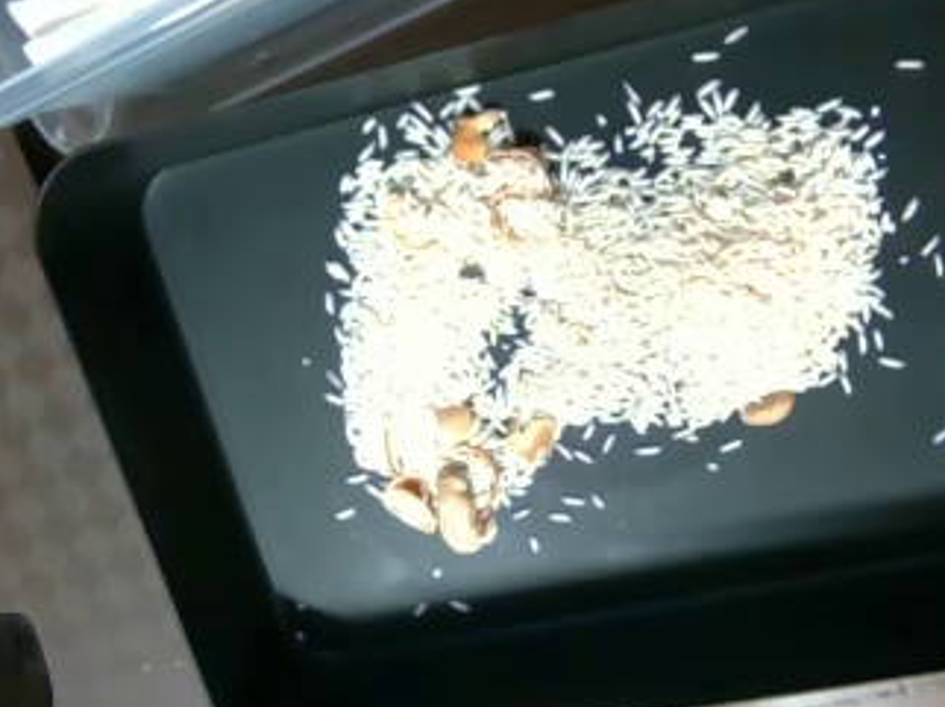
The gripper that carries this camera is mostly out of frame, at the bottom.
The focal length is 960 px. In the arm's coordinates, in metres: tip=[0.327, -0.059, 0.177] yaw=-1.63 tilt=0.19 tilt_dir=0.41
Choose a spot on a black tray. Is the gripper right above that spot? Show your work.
Black tray: pixel (829, 564)
Where the gripper would land: (566, 313)
Error right in the image ≈ 0.082 m
Error up in the image ≈ -0.077 m
Image right, in the arm's axes = (cos(yaw), sin(yaw)) = (cos(-1.63), sin(-1.63)) = (-0.059, -0.998)
Image up, in the arm's axes = (-sin(yaw), cos(yaw)) = (0.998, -0.059)
Move = error right × image right + error up × image up = 0.082 × (-0.059, -0.998) + (-0.077) × (0.998, -0.059) = (-0.082, -0.077) m
New position = tip + move = (0.327, -0.059) + (-0.082, -0.077) = (0.245, -0.136) m
Length of the move = √((-0.082)² + (-0.077)²) = 0.112 m
Lined up (within 0.02 m)? 0.112 ≥ 0.02, so no
